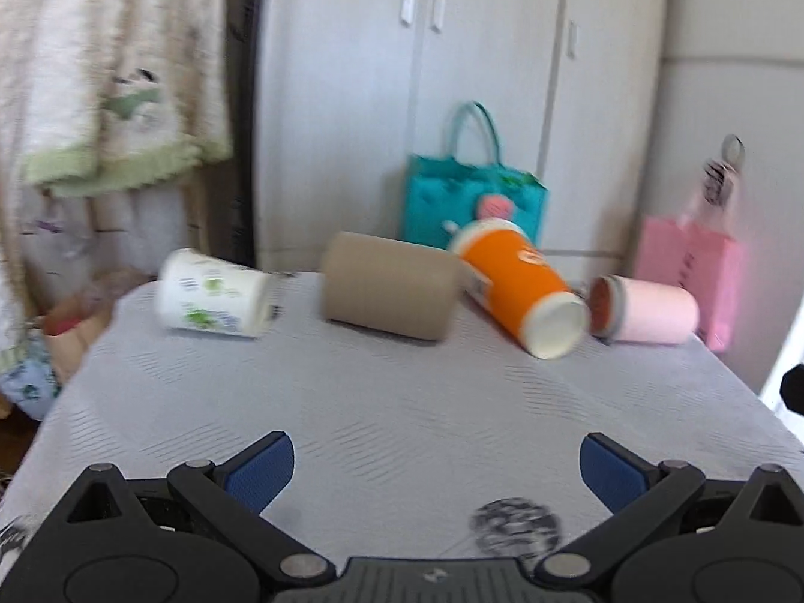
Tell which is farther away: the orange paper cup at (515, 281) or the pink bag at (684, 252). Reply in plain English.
For the orange paper cup at (515, 281) versus the pink bag at (684, 252), the deeper object is the pink bag.
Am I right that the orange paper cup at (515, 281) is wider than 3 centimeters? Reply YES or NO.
YES
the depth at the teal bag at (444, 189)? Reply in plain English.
In camera coordinates, the teal bag at (444, 189) has a depth of 84.2 centimeters.
